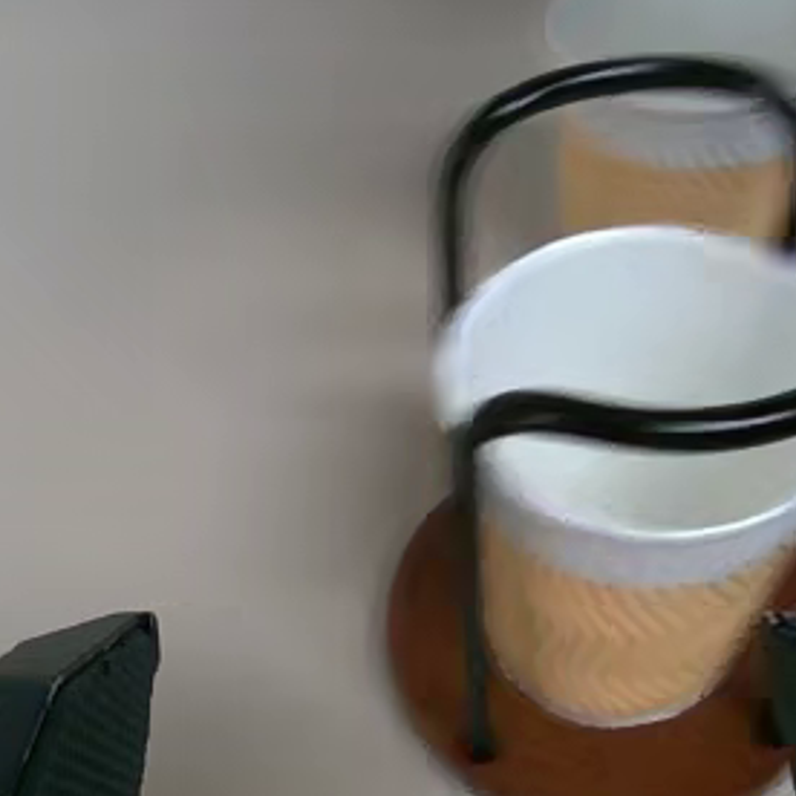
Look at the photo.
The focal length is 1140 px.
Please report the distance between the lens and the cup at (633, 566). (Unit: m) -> 0.203
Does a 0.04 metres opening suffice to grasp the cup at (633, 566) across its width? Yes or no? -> no
